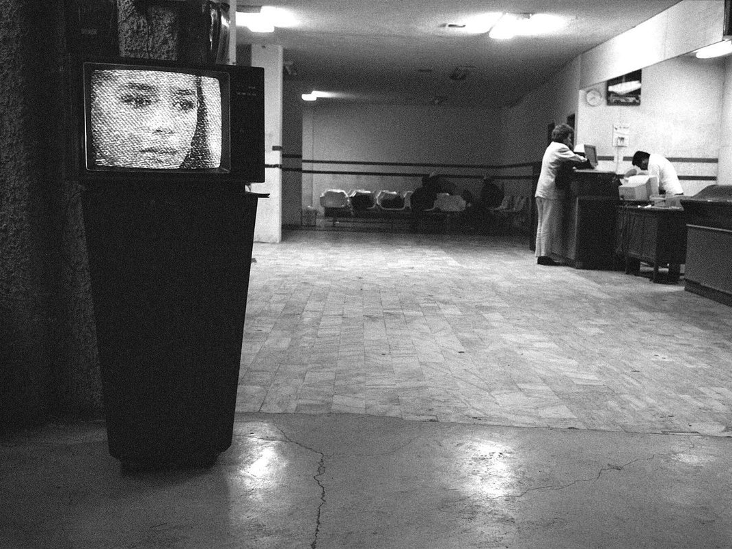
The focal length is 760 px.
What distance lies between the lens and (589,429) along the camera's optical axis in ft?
9.05

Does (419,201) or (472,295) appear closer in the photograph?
(472,295)

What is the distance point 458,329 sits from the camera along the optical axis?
15.6ft

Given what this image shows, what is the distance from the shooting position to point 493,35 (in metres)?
9.38

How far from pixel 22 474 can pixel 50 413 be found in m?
0.50

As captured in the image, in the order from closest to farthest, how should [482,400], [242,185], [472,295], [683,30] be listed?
[242,185] < [482,400] < [472,295] < [683,30]

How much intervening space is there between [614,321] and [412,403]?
2.54 meters

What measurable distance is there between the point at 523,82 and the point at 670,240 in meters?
7.47

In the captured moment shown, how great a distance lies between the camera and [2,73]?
2455 mm

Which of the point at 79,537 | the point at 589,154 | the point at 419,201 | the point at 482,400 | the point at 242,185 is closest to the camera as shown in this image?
the point at 79,537

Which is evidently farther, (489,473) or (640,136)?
(640,136)

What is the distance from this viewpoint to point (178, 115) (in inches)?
84.0

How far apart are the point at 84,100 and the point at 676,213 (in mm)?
6130

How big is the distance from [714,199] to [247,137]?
16.4 feet

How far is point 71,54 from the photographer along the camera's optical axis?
2.10 metres

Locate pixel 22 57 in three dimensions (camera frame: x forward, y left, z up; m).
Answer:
(2.47, 1.11, 0.70)

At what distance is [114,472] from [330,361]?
1635mm

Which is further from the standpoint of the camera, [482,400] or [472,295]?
[472,295]

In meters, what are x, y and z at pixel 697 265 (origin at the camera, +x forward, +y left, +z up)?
(6.34, -2.79, 0.07)

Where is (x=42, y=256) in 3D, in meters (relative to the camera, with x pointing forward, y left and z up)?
(2.59, 1.09, 0.06)

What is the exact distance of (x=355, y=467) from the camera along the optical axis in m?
2.33

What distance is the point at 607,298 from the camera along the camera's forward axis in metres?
6.13

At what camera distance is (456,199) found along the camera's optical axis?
13818 millimetres
